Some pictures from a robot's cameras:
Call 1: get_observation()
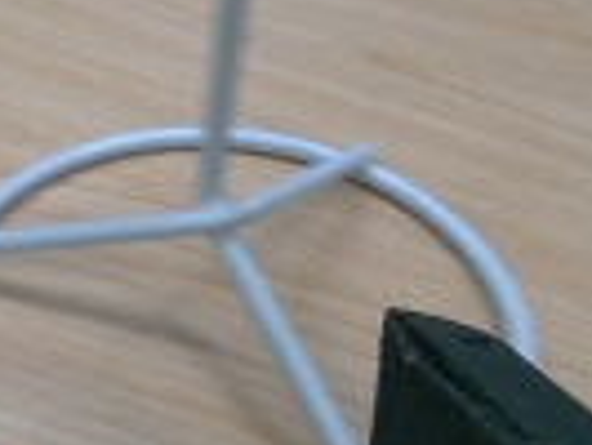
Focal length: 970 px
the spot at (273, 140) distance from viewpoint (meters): 0.269
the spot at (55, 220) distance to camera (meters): 0.241
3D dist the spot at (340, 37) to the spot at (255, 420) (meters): 0.153
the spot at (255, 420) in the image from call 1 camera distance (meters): 0.204
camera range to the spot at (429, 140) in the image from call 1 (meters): 0.284
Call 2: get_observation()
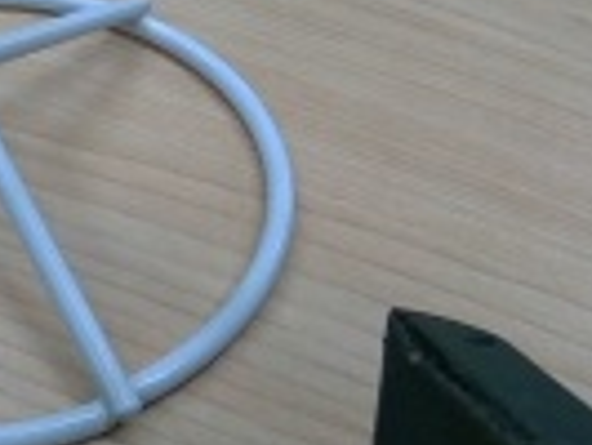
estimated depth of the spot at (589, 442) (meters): 0.080
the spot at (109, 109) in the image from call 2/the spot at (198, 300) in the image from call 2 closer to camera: spot at (198, 300) in the image from call 2
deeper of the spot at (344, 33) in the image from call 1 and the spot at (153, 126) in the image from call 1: spot at (344, 33) in the image from call 1
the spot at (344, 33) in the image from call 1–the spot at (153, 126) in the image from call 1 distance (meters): 0.078
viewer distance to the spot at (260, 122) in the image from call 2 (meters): 0.219
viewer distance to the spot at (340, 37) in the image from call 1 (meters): 0.319
